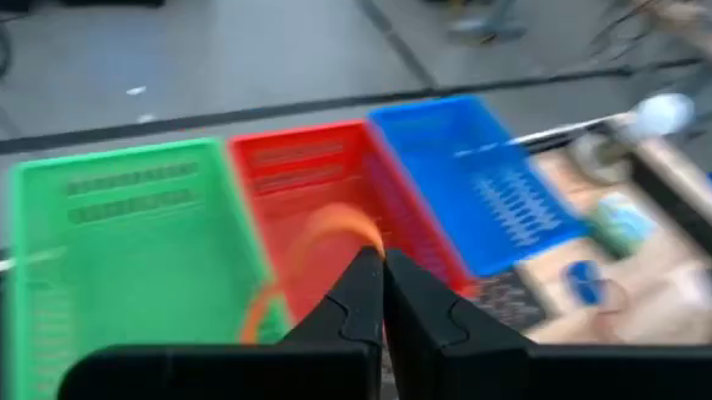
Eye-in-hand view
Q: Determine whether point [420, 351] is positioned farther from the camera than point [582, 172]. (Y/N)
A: N
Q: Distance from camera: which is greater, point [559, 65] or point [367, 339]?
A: point [559, 65]
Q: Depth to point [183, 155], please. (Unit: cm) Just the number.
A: 25
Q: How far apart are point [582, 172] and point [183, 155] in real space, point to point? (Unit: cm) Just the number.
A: 63
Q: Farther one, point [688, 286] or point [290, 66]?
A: point [290, 66]
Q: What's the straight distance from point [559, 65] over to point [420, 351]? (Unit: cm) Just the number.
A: 321
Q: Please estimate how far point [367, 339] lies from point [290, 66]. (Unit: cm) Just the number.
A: 212
